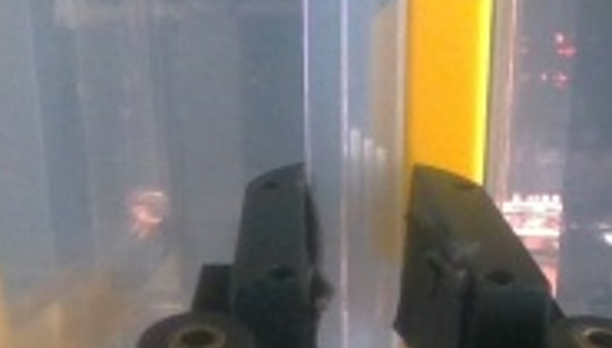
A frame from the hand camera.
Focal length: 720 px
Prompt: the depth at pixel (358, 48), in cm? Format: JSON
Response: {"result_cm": 8.7}

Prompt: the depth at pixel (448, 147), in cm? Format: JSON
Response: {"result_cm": 8.9}

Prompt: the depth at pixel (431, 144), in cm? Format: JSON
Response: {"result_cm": 8.9}

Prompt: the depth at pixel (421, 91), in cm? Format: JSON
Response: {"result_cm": 8.7}

